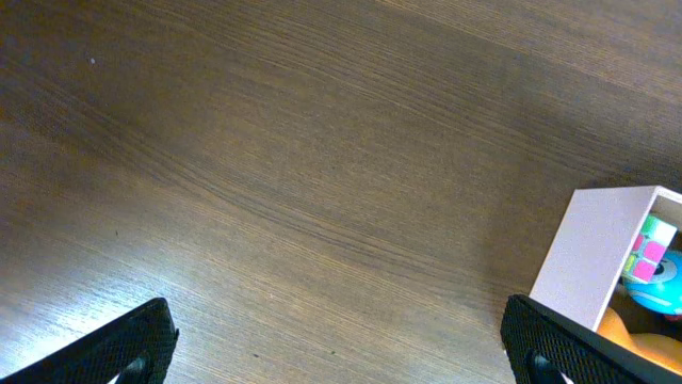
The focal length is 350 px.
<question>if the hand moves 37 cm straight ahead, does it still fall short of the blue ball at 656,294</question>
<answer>No.</answer>
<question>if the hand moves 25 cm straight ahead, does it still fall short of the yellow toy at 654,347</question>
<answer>No.</answer>
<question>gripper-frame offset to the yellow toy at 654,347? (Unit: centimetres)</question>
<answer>Right 28.1 cm, down 18.7 cm, forward 14.6 cm.</answer>
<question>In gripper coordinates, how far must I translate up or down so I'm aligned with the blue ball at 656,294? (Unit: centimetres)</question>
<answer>Down 14.5 cm.</answer>
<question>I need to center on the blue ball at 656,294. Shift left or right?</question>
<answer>Right.</answer>
